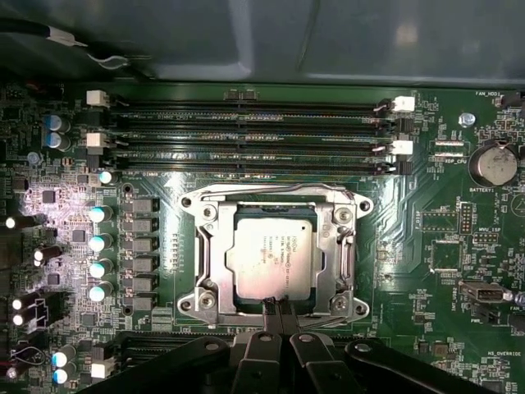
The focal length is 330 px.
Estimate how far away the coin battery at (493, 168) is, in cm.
16.9
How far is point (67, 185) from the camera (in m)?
0.173
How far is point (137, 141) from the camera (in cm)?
16.9
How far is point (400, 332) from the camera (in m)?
0.175
